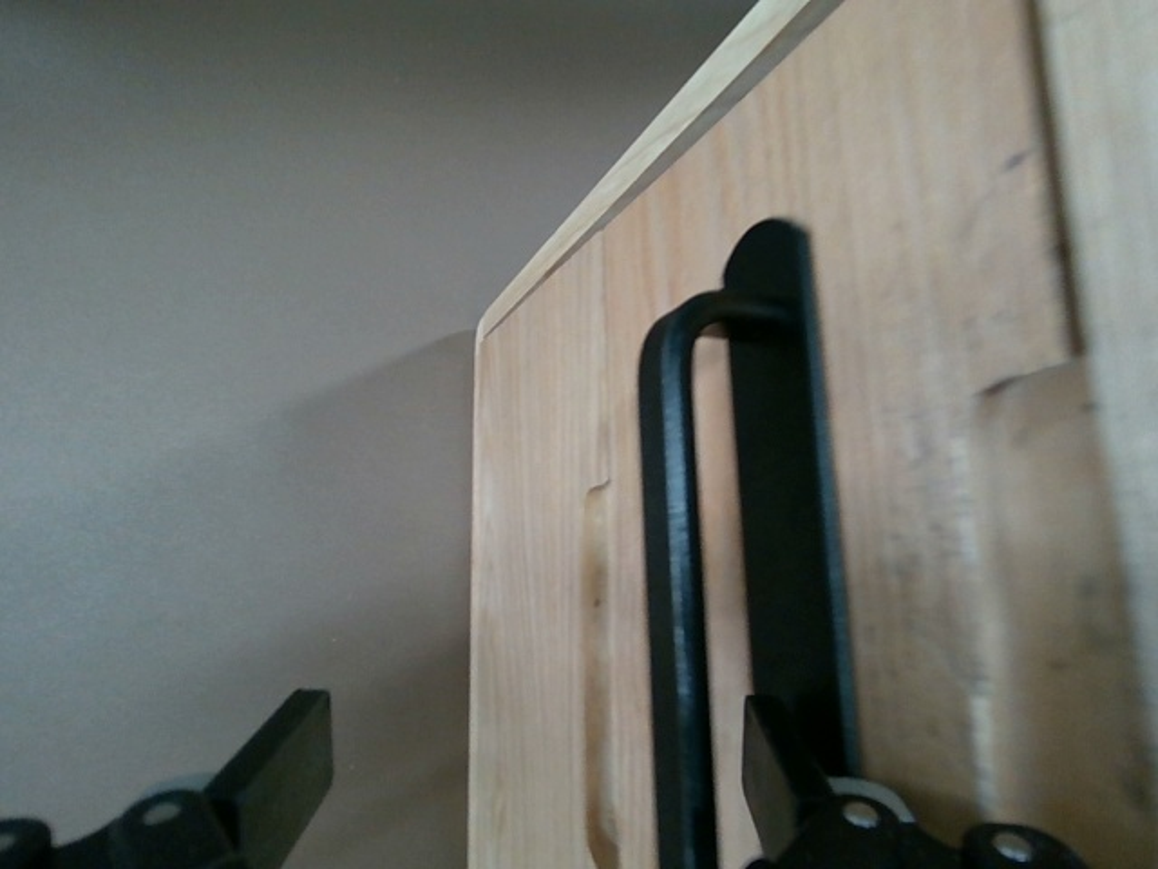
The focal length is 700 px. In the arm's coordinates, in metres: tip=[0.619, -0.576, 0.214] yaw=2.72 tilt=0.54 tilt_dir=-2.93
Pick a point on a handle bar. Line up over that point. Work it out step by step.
Handle bar: pixel (673, 598)
Going straight down, the gripper lands at: (383, 606)
Error right in the image ≈ 0.011 m
Error up in the image ≈ 0.019 m
Image right, in the arm's axes = (cos(yaw), sin(yaw)) = (cos(2.72), sin(2.72)) = (-0.912, 0.409)
Image up, in the arm's axes = (-sin(yaw), cos(yaw)) = (-0.409, -0.912)
Move = error right · image right + error up · image up = 0.011 · (-0.912, 0.409) + 0.019 · (-0.409, -0.912) = (-0.018, -0.013) m
Target = tip + move = (0.619, -0.576) + (-0.018, -0.013) = (0.601, -0.589) m
Distance to move = √((-0.018)² + (-0.013)²) = 0.022 m
Lined up to begin with (within 0.02 m)? 0.022 ≥ 0.02, so no
